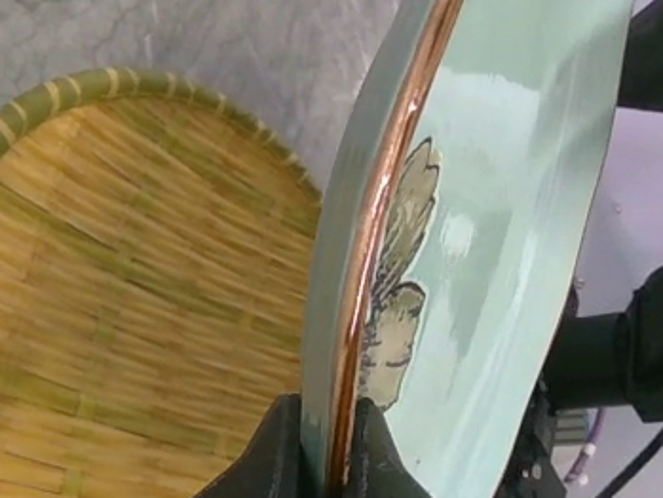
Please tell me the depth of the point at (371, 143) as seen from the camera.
Close to 10.4 centimeters.
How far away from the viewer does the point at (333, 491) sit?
The point at (333, 491) sits about 9.7 centimeters away.
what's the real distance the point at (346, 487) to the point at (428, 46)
It comes to 6.0 centimeters.
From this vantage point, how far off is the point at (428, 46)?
The depth is 10.4 centimeters.
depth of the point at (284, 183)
About 28.6 centimeters from the camera.
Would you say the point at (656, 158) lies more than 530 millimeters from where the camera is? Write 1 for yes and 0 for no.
1
